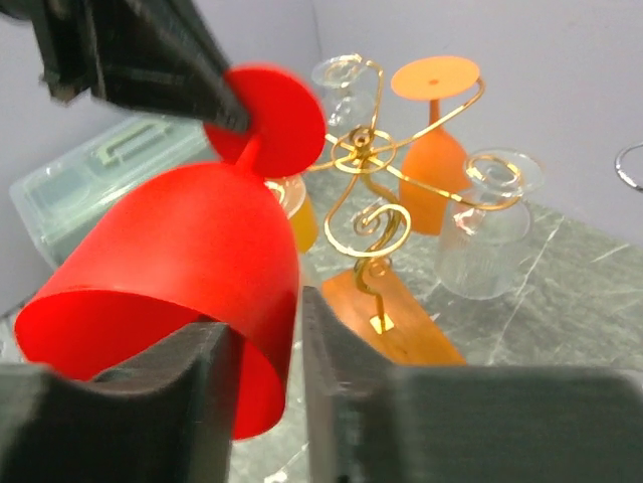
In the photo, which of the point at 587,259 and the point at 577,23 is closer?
the point at 577,23

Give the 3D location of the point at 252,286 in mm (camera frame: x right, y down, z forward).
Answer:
(-23, 15, 142)

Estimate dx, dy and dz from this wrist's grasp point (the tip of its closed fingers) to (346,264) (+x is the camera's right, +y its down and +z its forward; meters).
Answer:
(0.055, 0.019, 0.566)

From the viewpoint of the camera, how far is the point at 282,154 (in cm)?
25.5

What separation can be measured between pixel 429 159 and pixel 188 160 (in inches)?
13.99

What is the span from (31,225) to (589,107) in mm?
768

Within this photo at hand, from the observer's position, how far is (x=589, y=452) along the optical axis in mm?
31

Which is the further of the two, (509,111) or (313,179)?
(313,179)

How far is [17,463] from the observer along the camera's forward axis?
0.114ft

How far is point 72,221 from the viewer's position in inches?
22.47

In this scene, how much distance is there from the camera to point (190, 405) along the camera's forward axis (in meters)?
0.080

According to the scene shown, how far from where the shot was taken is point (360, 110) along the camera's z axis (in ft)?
1.509

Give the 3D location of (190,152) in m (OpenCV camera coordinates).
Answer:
(-0.194, -0.131, 0.629)

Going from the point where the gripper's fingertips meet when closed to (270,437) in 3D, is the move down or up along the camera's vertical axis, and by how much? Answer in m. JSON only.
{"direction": "down", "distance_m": 0.229}

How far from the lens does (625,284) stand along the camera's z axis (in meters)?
0.625

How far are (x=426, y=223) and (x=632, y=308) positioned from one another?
33.3cm

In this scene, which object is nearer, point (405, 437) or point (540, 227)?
point (405, 437)

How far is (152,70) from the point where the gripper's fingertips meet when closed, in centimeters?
14.8

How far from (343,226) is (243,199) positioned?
1.991 feet

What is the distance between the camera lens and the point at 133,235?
0.141 meters

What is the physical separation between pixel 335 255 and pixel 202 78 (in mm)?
527

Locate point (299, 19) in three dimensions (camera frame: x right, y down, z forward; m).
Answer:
(-0.045, -0.447, 0.873)

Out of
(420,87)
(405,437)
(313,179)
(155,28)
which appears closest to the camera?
(405,437)

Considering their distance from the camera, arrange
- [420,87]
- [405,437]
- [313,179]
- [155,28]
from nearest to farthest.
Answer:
[405,437] → [155,28] → [420,87] → [313,179]

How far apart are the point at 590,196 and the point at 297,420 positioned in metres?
0.533

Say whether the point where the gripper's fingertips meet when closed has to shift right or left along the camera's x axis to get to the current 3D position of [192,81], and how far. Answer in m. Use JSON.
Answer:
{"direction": "left", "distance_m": 0.051}

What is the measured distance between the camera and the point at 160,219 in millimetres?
146
